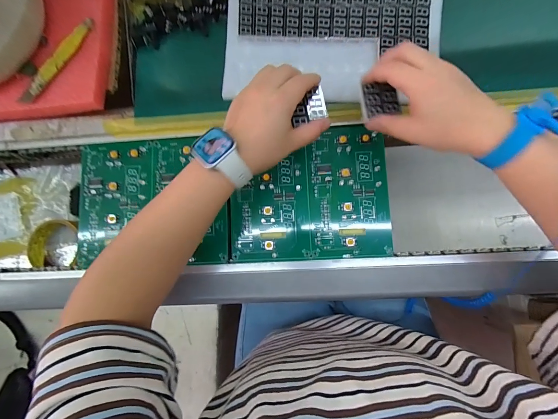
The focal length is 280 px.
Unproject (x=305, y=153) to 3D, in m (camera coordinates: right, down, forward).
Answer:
(0.035, -0.074, 0.372)

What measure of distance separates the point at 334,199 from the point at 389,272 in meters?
0.11

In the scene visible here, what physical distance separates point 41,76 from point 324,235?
0.42 meters

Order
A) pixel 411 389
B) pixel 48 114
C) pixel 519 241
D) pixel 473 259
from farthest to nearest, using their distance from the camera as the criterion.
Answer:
pixel 519 241, pixel 48 114, pixel 473 259, pixel 411 389

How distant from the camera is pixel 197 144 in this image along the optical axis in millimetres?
268

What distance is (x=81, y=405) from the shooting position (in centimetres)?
20.0

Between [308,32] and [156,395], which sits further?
[308,32]

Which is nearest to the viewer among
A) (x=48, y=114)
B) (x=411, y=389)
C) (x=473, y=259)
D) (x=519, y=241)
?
(x=411, y=389)

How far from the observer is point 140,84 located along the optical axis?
1.291 ft

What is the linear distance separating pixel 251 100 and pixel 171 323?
0.48m

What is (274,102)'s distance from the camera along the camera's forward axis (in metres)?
0.26

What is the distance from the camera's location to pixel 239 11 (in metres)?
0.36

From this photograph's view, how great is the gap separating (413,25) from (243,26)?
8.34 inches

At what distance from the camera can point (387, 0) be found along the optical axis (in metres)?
0.35

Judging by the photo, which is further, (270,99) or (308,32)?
(308,32)

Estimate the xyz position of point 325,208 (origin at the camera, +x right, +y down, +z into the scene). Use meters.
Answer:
(0.059, -0.002, 0.361)

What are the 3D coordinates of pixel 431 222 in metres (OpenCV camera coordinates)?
(0.246, 0.021, 0.457)

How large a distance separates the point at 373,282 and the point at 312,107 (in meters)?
0.22

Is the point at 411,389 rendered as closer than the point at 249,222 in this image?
Yes

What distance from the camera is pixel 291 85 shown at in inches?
10.86

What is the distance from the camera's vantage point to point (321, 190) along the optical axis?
0.36m

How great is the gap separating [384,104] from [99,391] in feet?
1.18

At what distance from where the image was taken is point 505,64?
1.346ft
